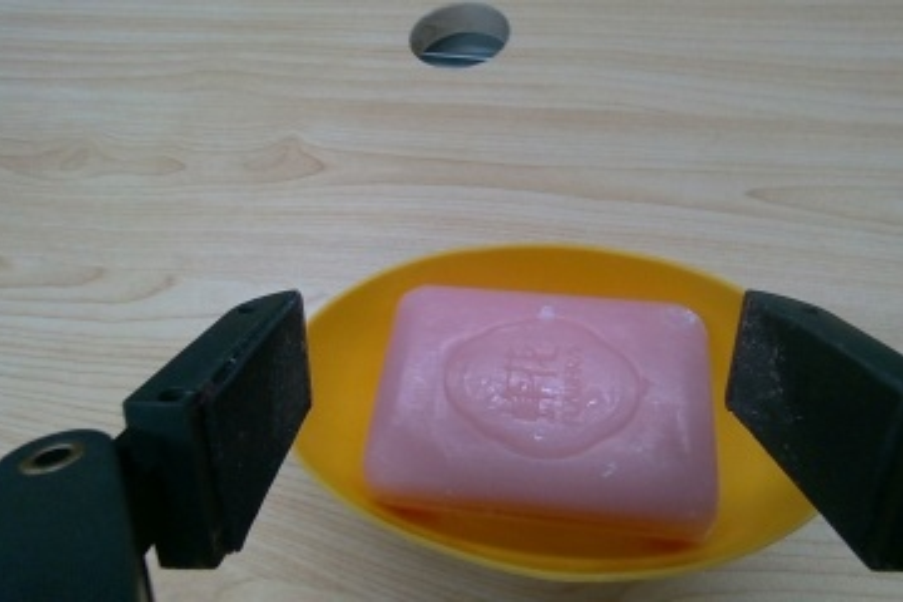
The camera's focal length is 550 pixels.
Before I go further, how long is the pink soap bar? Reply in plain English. It's 7.5 centimetres long.
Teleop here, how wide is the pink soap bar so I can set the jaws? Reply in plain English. Just about 5.0 centimetres.
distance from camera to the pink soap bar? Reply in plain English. The depth is 12.0 centimetres.
